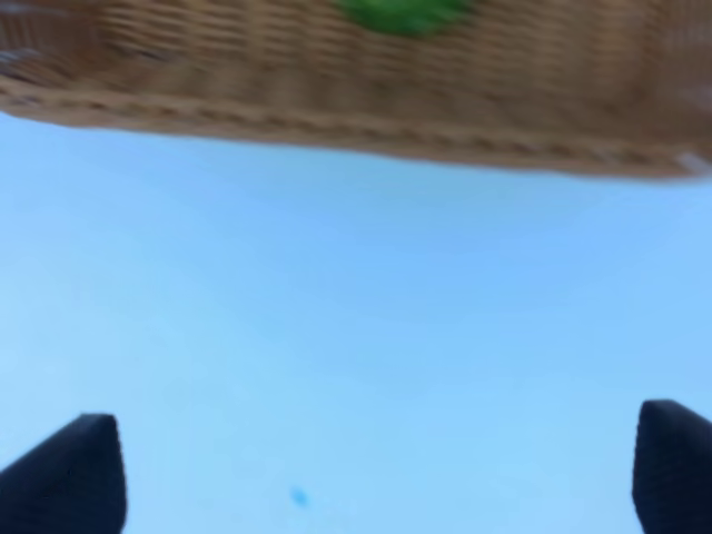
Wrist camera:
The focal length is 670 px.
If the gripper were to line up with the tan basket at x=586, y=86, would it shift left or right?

Hmm, right.

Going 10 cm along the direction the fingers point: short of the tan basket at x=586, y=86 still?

yes

